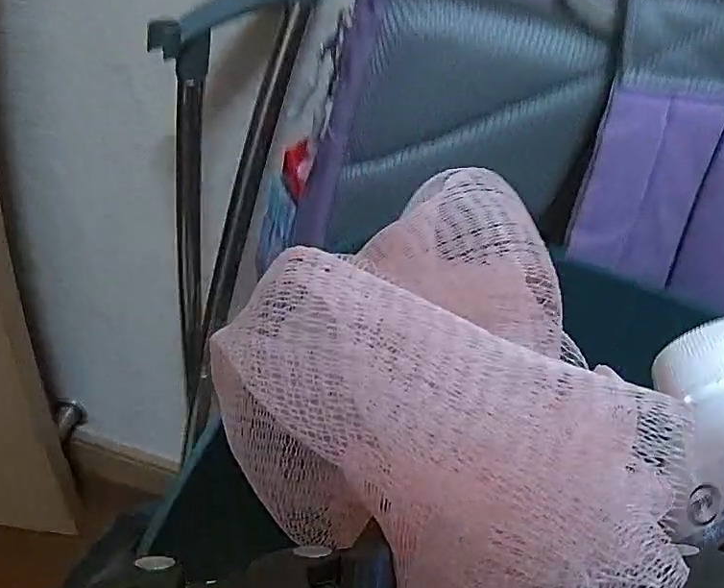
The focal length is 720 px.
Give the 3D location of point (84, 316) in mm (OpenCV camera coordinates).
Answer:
(-289, 19, 707)

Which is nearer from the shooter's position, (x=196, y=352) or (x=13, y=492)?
(x=196, y=352)

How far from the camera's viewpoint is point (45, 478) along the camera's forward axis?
0.752 metres

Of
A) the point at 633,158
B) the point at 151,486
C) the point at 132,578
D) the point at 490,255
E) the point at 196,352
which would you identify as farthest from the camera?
the point at 151,486

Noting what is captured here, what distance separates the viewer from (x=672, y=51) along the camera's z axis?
0.242 metres

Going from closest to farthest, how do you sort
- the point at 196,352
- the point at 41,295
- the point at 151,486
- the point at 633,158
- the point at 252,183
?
1. the point at 633,158
2. the point at 252,183
3. the point at 196,352
4. the point at 41,295
5. the point at 151,486

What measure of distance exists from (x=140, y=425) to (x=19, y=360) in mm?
203

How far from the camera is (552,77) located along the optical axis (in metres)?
0.266

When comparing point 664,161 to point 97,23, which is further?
point 97,23

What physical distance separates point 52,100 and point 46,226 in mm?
137

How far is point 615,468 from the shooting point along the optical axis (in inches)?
3.89

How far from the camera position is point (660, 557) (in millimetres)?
91

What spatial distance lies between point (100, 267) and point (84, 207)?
6.7 cm

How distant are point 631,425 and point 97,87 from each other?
1.761 ft

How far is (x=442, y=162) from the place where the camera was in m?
0.299

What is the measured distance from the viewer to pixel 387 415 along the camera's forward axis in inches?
4.35

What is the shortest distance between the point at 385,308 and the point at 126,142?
19.94 inches

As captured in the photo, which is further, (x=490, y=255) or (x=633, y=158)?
(x=633, y=158)

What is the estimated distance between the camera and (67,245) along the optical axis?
65.0cm

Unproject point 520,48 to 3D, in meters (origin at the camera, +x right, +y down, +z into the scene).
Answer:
(0.059, -0.097, 0.266)

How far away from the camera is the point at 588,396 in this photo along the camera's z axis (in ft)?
0.345

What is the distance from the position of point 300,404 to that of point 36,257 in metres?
0.641

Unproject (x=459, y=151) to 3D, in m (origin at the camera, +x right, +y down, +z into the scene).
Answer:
(0.039, -0.059, 0.294)
